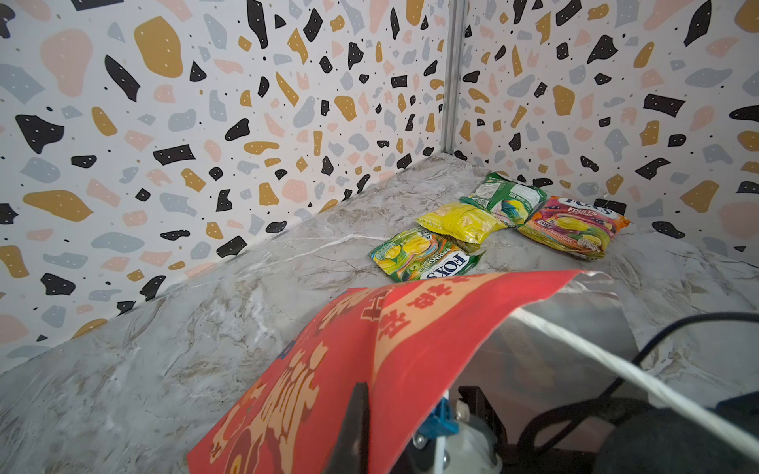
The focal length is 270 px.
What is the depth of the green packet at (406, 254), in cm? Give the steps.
Physical size ≈ 15.6 cm
Opposite edges: (372, 258), (461, 248)
Size in the image = √((461 − 372)² + (258 − 248)²) = 90 px
Distance from the camera = focal length × physical size / size in the image = 270 × 15.6 / 90 = 46.8 cm
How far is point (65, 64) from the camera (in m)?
0.33
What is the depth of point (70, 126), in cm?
35.7
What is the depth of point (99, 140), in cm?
37.9
